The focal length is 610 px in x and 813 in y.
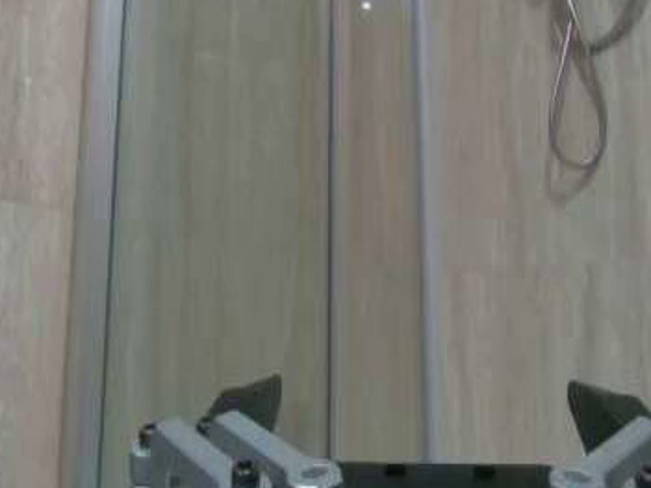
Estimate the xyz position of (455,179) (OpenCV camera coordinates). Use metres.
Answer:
(0.324, -0.119, 1.460)

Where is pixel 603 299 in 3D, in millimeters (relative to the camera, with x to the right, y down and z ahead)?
(592, 90, 1229)

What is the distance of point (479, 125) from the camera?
1433mm

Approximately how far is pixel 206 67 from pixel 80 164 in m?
0.213

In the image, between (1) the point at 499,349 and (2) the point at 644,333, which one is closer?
(2) the point at 644,333

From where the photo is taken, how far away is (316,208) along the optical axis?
25.50 inches

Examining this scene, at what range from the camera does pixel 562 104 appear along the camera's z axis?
4.316ft

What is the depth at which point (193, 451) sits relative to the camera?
170 millimetres

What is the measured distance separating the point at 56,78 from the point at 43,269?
0.190m

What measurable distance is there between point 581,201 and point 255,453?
125.7 centimetres

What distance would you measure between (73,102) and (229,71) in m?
0.240

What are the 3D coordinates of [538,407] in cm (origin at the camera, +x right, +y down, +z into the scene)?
(47.4, 27.1, 130.5)

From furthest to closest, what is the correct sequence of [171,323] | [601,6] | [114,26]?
[601,6]
[114,26]
[171,323]

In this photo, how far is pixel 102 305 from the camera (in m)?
0.830

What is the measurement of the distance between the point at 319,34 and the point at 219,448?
1.749 feet

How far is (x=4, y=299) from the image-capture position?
0.772 meters

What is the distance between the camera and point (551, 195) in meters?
1.314

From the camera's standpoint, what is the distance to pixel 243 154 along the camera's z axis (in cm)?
72.8

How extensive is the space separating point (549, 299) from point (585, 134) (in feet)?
0.940

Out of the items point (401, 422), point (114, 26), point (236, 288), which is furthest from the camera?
point (114, 26)

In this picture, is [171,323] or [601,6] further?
[601,6]

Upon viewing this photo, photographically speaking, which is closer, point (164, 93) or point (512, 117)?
point (164, 93)

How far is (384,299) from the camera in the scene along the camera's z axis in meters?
0.607
